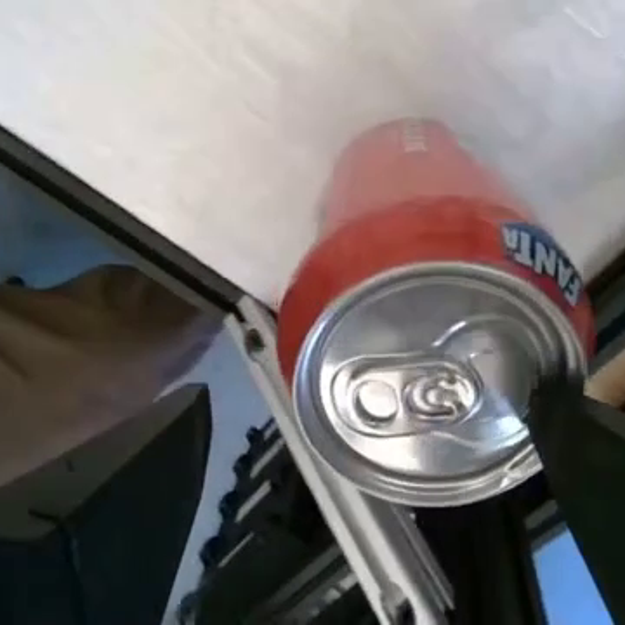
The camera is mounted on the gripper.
Tell me the distance from the viewpoint to the red can at <440, 348>. Roughly is fine. Tell me briefly. Answer: It's 4 in away.
According to the camera on the gripper, do we move up or down to point at the red can at <440, 348>? Tell me briefly. Answer: Camera frame says up.
